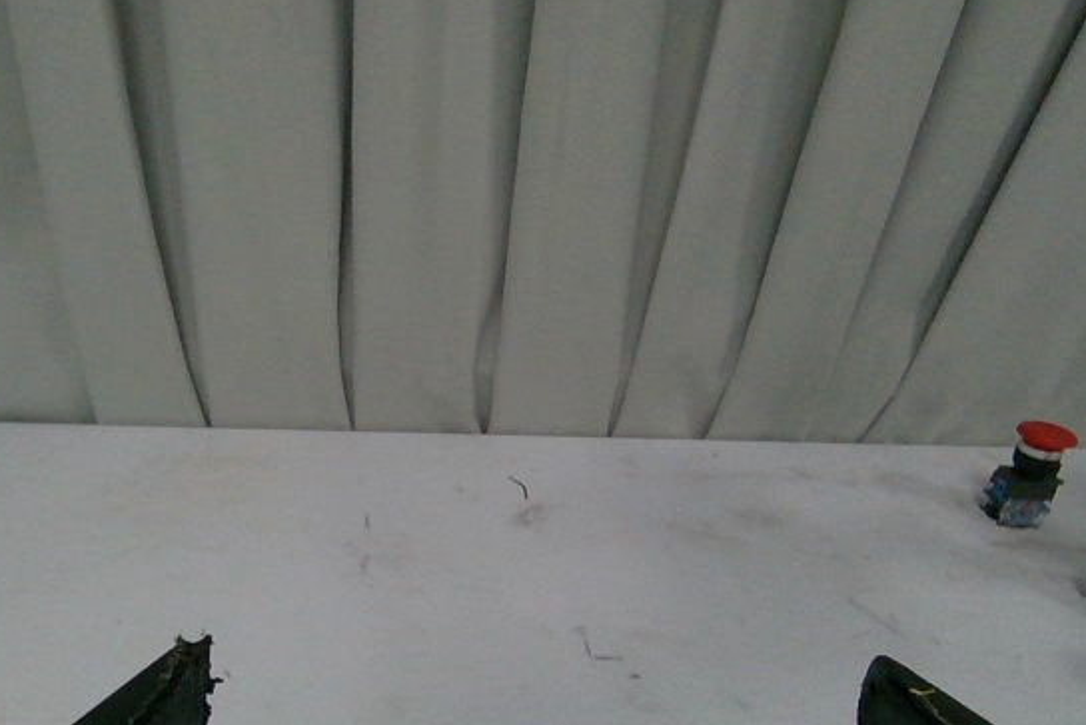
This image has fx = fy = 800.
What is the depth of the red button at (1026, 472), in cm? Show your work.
Actual span ≈ 8.2 cm
Endpoints: (1006, 525), (1047, 421)
Span in the image = √((1047 − 1006)² + (525 − 421)²) = 112 px
Distance from the camera = focal length × actual span ÷ span in the image = 800 × 8.2 ÷ 112 = 58.6 cm
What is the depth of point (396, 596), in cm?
51.1
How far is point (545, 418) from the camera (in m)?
0.684
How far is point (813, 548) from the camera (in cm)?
57.4
